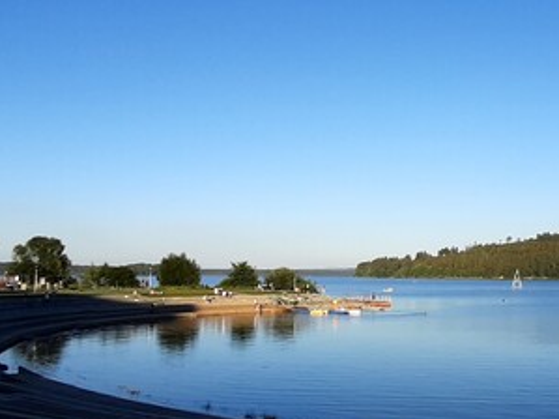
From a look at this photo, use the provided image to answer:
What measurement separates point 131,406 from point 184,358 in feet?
67.6

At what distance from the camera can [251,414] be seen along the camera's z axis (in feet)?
79.9

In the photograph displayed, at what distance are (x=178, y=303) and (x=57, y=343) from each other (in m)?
30.1

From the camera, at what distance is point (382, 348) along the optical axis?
47638 millimetres

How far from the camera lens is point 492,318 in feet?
248

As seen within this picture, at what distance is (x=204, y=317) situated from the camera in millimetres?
74050

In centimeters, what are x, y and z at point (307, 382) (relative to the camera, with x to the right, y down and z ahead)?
(100, 612, 3263)

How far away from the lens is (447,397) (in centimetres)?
2788

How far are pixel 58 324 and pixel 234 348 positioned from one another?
14336 mm

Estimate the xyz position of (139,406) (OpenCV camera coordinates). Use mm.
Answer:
(-3205, 4584, 21924)

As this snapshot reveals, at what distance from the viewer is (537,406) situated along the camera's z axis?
25654 millimetres

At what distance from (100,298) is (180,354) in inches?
1348

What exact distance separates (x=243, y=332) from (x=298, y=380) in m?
26.5

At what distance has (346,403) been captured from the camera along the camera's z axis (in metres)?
27.0

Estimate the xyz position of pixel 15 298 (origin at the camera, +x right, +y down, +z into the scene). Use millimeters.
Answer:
(-17774, 6140, 66135)

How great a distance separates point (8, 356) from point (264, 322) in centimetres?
3139

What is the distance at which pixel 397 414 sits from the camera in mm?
24390

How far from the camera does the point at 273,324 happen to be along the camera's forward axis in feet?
226
